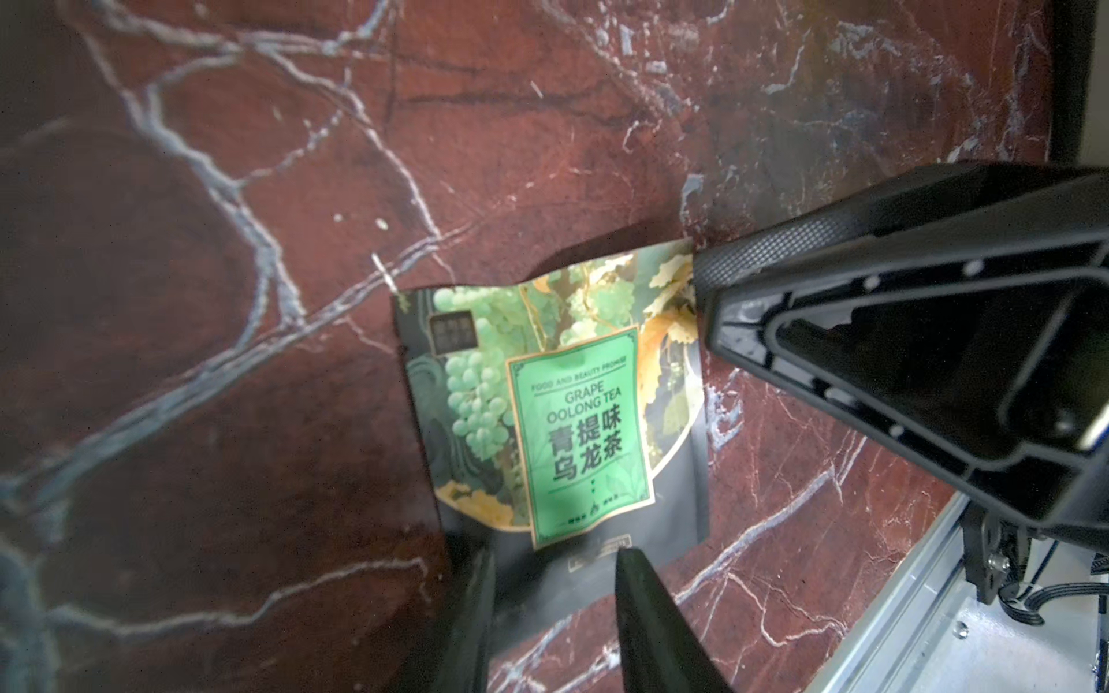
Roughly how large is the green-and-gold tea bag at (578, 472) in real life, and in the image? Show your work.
Actual size: about 8.9 cm
Endpoints: (542, 275), (602, 595)
Size in pixels = sqrt((602 - 542)^2 + (595 - 275)^2) = 326 px
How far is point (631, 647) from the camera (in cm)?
8.1
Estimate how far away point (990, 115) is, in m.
0.240
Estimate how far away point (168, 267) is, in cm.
6.7
